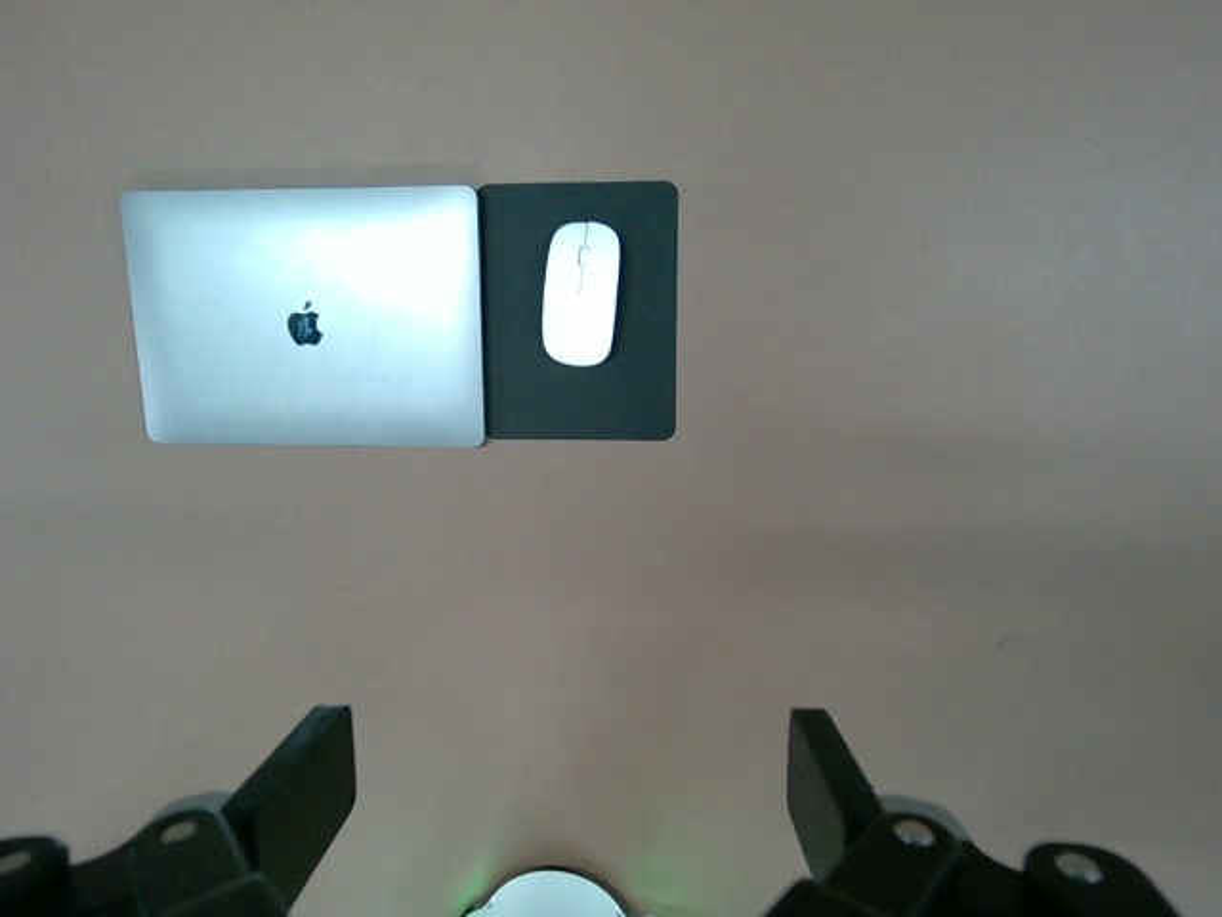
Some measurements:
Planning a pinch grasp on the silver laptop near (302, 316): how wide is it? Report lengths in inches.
8.2

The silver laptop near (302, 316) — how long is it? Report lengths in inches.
11.9

